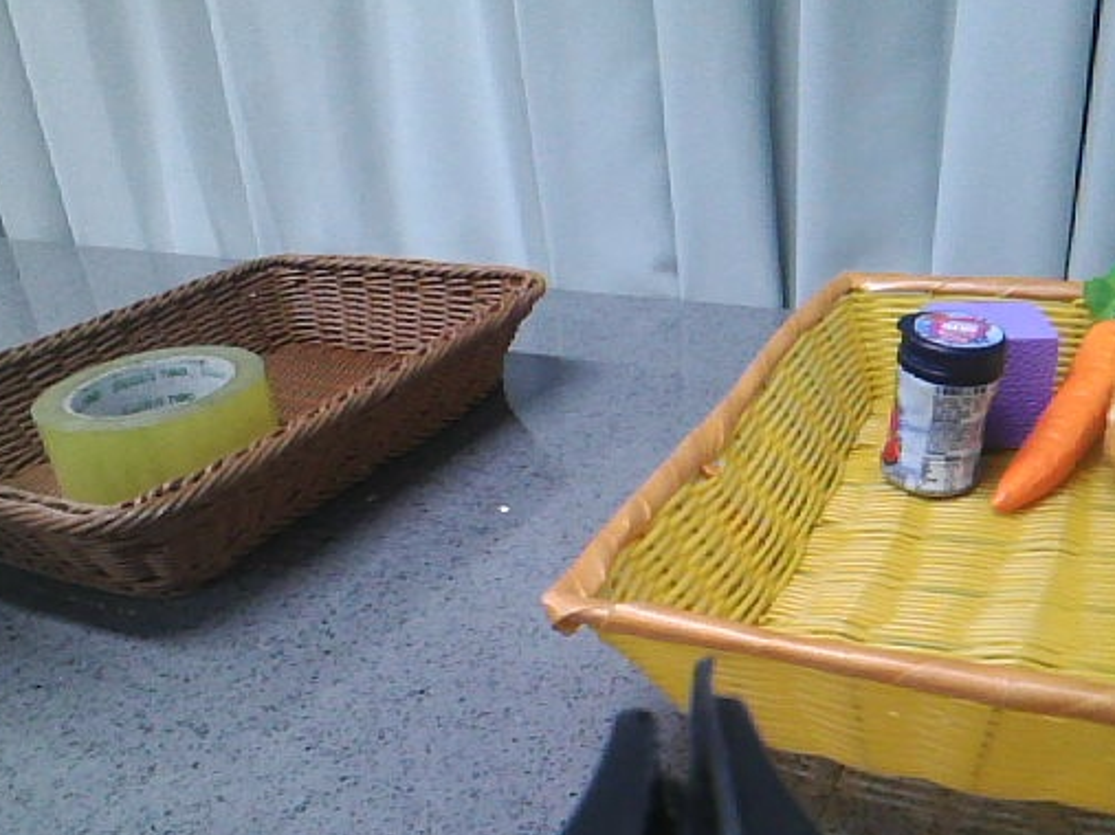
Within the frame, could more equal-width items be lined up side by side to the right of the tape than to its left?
yes

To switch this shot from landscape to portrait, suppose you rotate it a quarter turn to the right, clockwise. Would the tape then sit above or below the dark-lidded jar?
above

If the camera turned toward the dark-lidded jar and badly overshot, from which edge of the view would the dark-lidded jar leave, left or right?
left

